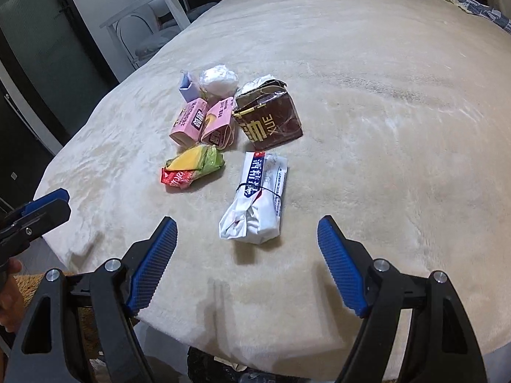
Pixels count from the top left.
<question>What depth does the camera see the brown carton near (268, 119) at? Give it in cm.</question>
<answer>21.2 cm.</answer>
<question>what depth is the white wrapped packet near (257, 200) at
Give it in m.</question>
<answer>0.162 m.</answer>
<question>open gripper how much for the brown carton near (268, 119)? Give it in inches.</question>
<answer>2.3 in.</answer>
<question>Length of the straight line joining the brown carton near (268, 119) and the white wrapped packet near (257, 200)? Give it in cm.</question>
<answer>8.6 cm.</answer>
